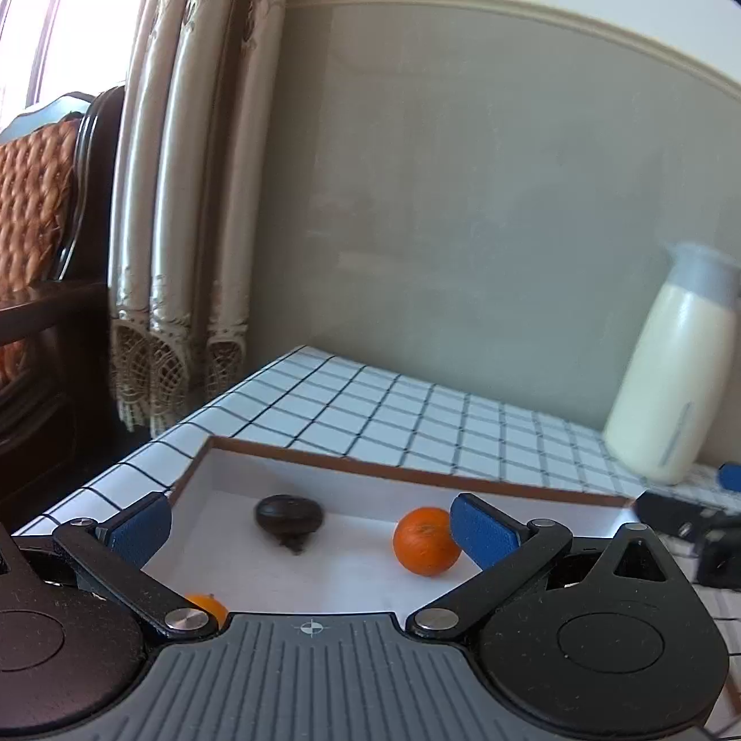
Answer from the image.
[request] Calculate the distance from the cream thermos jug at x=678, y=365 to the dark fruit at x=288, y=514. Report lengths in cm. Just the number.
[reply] 42.9
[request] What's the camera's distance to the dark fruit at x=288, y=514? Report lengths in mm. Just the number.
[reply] 251
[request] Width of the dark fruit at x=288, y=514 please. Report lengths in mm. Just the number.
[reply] 38
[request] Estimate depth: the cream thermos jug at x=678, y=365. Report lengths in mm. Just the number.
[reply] 332
